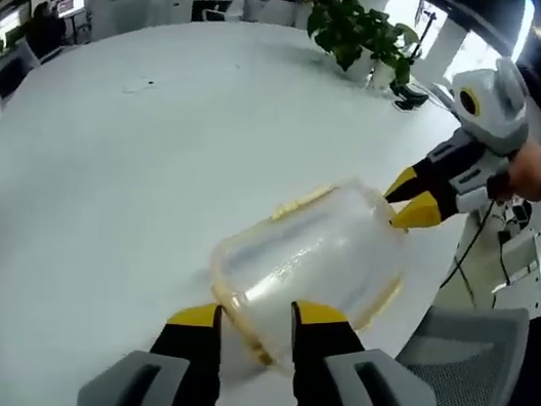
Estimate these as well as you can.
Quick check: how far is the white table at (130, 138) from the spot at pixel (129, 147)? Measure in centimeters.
Best guess: 1.8 centimeters.

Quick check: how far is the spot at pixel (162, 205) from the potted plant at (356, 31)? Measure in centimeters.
Best guess: 62.2 centimeters.

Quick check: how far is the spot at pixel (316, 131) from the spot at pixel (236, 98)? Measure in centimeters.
Best guess: 15.5 centimeters.

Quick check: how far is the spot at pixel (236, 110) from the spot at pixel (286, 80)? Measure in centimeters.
Best guess: 19.7 centimeters.

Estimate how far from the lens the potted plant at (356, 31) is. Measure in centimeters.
About 41.9 centimeters.

